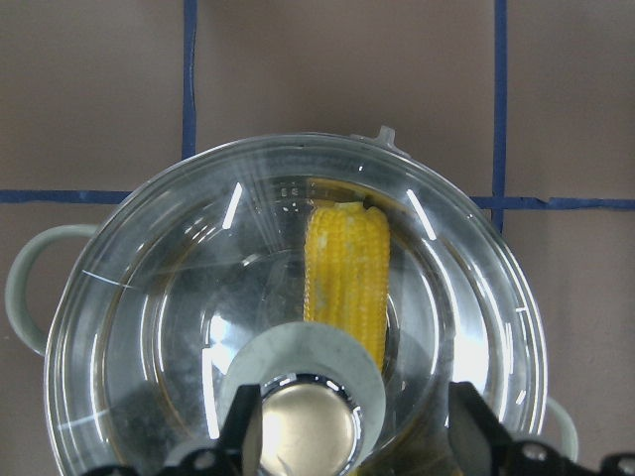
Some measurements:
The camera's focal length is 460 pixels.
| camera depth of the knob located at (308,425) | 0.160 m. |
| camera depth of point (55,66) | 0.342 m. |
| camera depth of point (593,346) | 0.366 m. |
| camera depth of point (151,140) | 0.347 m. |
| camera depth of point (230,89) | 0.348 m. |
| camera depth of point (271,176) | 0.229 m. |
